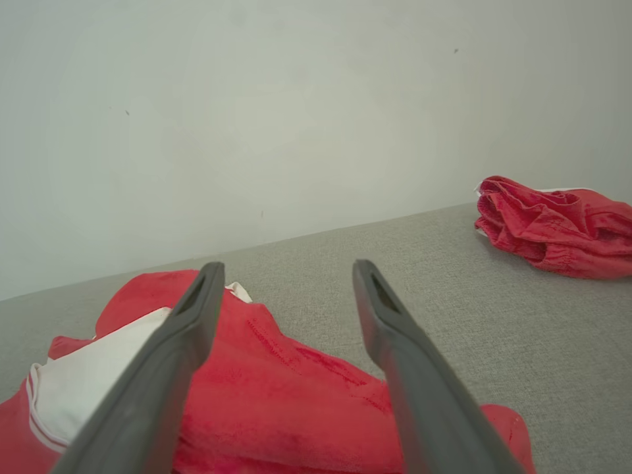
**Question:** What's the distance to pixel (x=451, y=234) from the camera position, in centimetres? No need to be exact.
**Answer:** 40 cm

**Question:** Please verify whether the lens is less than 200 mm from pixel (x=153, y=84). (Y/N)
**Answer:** N

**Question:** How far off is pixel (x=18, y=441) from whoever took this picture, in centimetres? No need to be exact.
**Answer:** 19 cm

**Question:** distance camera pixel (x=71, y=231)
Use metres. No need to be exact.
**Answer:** 0.68 m

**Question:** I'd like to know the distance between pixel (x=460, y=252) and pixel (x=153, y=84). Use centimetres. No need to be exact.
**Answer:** 57 cm

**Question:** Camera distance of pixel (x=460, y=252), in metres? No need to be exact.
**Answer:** 0.35 m

